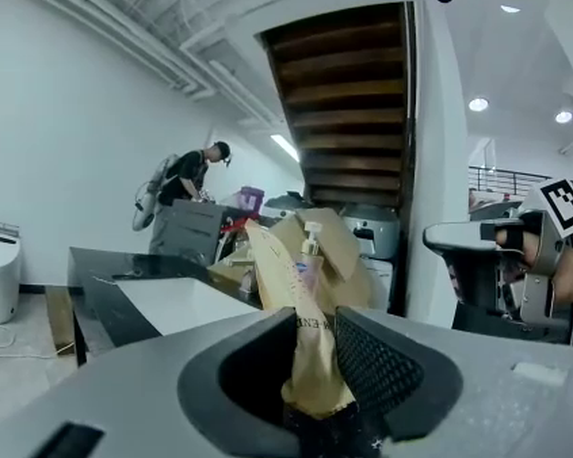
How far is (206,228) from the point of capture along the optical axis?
1.134 m

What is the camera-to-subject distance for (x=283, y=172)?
15.987ft

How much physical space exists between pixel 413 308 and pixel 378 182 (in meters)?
1.733

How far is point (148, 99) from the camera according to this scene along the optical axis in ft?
6.635

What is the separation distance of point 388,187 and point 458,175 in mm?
1790

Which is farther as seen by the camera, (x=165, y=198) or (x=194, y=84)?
(x=194, y=84)

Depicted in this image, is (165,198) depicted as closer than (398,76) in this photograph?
No

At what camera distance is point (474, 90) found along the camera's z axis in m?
3.070

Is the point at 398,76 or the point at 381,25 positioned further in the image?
the point at 398,76

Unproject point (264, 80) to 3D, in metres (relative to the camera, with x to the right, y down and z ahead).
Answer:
(-0.311, -1.750, 2.079)

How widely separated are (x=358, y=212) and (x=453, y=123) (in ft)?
3.472

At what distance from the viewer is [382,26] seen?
1.028 m

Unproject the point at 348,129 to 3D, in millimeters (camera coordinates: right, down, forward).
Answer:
(663, -1087, 1989)

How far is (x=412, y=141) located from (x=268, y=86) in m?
2.052

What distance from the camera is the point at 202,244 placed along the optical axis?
1.146 metres

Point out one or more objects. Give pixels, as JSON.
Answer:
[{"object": "tan toiletry tube", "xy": [293, 289]}]

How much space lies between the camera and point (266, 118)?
9.715 ft

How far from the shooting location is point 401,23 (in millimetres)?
937
